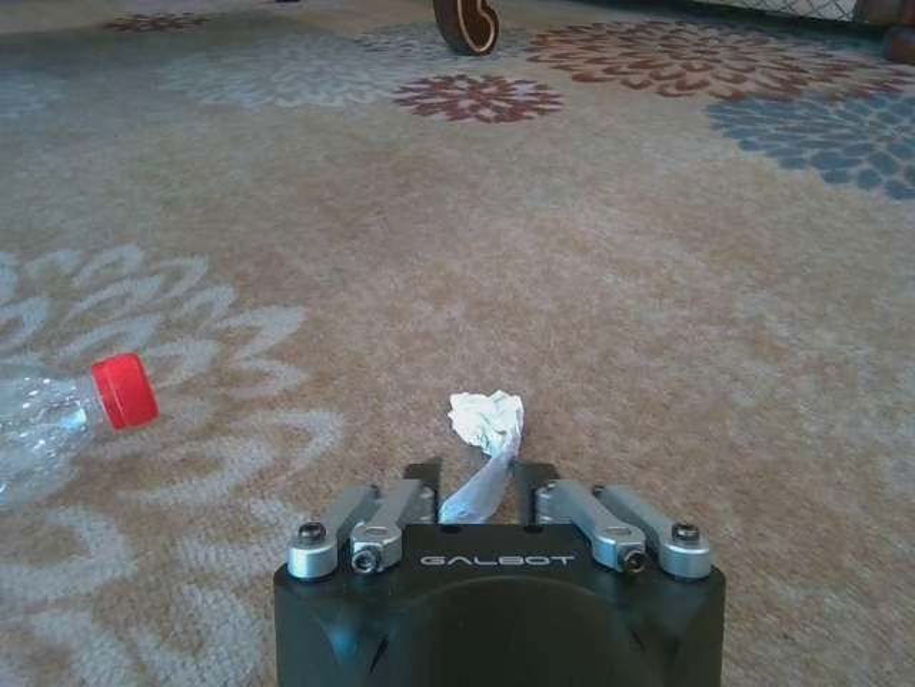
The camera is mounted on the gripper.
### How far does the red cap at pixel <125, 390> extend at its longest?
3.2 centimetres

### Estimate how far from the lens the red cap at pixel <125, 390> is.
23.6 centimetres

